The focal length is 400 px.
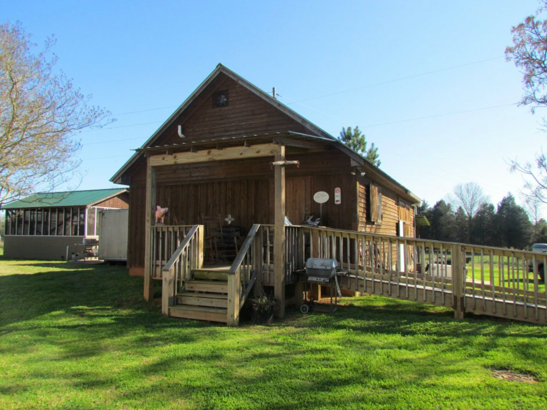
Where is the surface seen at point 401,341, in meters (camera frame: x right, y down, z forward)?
(1.78, 1.89, 5.61)

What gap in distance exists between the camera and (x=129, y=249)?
13.1 meters

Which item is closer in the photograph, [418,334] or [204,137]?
[418,334]

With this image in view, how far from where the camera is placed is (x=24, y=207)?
24.7 metres

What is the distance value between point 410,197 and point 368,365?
43.3 ft

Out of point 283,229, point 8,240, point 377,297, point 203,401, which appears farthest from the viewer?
point 8,240

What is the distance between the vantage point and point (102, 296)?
9.34 m

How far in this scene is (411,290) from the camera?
23.8 ft

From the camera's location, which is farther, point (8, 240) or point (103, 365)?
point (8, 240)

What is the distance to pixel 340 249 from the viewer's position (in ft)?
27.0

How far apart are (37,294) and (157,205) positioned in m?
4.08

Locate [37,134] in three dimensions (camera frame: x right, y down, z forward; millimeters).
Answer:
(-6776, -2022, 11583)

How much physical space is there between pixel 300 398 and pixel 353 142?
39.6m

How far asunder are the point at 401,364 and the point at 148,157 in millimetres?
6800

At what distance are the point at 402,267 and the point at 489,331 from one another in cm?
1005

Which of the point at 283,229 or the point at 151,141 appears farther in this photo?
the point at 151,141

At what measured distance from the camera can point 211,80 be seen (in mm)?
11600

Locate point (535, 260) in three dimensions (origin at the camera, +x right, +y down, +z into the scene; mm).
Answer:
(4022, 855, 6193)

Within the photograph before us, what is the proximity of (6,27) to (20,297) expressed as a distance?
7467mm

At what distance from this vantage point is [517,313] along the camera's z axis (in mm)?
6467

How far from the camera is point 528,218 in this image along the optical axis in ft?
131

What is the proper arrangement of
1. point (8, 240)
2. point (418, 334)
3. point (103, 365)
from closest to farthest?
point (103, 365) < point (418, 334) < point (8, 240)

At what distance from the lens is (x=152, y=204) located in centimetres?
895
